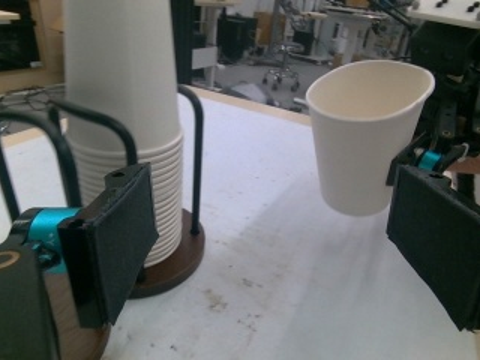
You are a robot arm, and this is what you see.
I'd like to know the width of the cup near (368, 96).
A: 11 centimeters
B: 6 centimeters
B
how long the cup near (368, 96) in real life
A: 19 centimeters
B: 11 centimeters
C: 35 centimeters
D: 64 centimeters
B
Could you estimate how far the cup near (368, 96) is from the camera?
A: 12 centimeters
B: 23 centimeters
B
